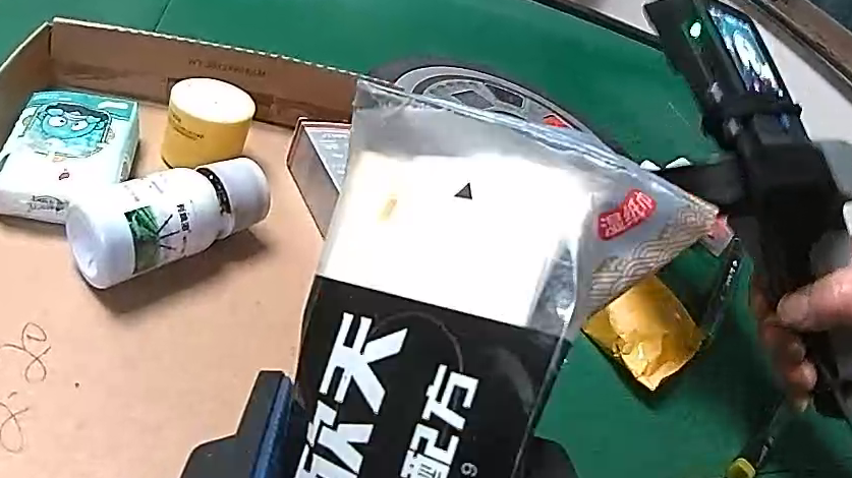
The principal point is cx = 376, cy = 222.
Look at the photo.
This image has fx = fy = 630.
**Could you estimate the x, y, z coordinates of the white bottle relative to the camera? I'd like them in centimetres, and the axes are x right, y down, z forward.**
-8.0, -0.1, 20.6

